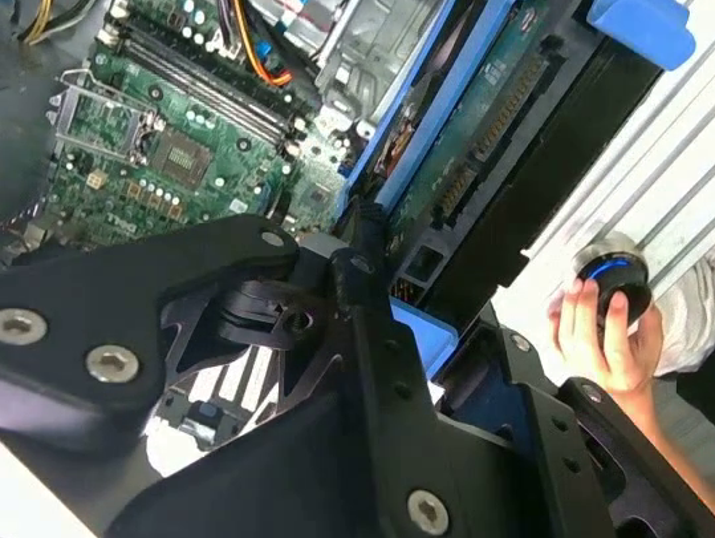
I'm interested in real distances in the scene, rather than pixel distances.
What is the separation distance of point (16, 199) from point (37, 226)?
28 millimetres

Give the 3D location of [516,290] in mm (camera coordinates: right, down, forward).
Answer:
(155, 21, 507)

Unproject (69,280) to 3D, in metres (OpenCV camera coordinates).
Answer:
(-0.041, 0.002, 0.076)

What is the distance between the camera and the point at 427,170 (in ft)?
0.431

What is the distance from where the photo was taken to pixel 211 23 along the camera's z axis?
37.9cm

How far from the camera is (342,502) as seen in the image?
0.224 ft

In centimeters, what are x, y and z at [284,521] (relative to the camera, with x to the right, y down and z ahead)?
(-0.9, 3.0, 6.3)

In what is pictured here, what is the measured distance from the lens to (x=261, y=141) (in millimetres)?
426

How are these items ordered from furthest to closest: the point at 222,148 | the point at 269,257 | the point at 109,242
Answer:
the point at 109,242, the point at 222,148, the point at 269,257

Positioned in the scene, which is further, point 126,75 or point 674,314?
point 674,314

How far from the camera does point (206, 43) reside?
384 mm

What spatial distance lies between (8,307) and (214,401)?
37.0 centimetres

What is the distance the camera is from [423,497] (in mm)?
64

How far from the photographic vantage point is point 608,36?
0.097m

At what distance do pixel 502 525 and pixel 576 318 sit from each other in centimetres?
42.2

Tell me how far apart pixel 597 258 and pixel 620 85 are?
39.9cm

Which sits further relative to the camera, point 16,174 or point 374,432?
point 16,174

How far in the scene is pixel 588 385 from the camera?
11.8 centimetres

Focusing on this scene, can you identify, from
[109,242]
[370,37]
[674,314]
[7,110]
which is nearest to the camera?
[7,110]

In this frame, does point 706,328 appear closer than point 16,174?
No

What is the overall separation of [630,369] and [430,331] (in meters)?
0.413

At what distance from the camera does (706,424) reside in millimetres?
1784

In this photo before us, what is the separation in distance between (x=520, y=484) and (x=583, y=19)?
0.274ft
